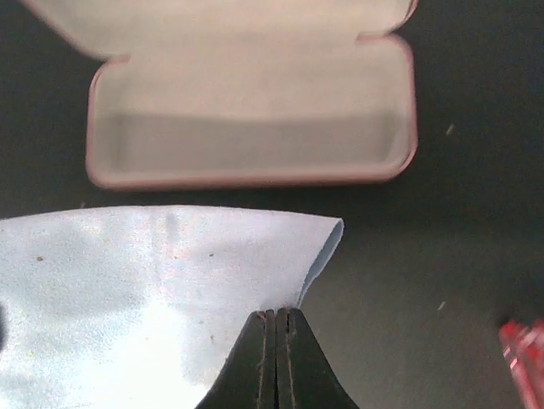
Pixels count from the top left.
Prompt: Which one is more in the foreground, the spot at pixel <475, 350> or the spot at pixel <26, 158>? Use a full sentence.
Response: Looking at the spot at pixel <475, 350> and the spot at pixel <26, 158>, the camera sits closer to the spot at pixel <475, 350>.

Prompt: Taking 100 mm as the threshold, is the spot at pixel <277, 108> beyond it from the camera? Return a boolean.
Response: true

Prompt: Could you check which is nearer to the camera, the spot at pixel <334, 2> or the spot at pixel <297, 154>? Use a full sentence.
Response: From the camera's viewpoint, the closer of the spot at pixel <334, 2> and the spot at pixel <297, 154> is the spot at pixel <334, 2>.

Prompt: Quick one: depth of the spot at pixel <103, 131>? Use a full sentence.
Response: The range from the camera to the spot at pixel <103, 131> is 217 mm.

